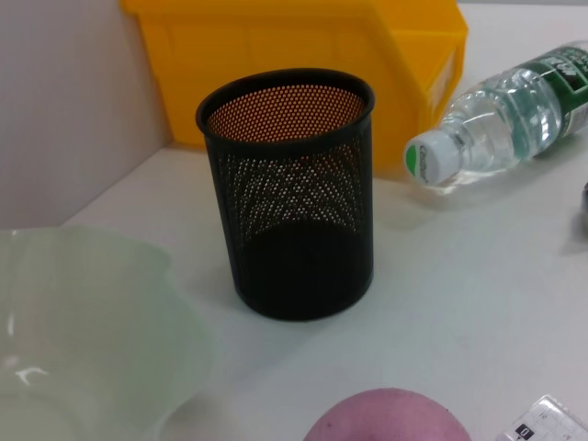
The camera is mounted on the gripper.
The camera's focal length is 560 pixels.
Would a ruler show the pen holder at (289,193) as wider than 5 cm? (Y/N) Y
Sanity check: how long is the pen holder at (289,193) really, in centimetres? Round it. Around 13 cm
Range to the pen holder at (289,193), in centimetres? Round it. Around 25 cm
